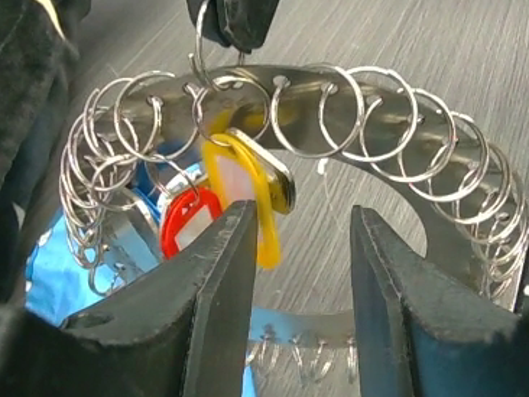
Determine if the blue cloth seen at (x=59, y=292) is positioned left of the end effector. yes
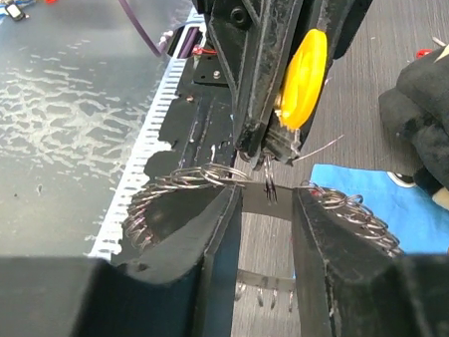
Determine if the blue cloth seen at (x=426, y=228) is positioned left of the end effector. no
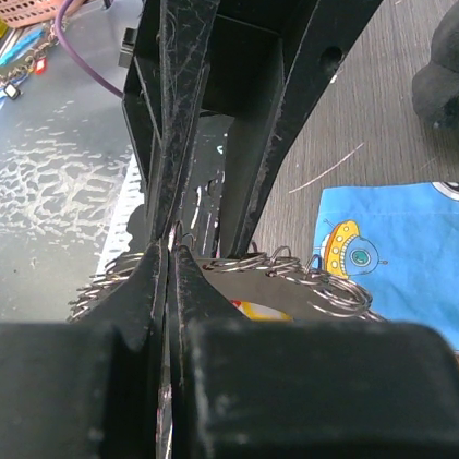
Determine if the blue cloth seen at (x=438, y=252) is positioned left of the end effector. no
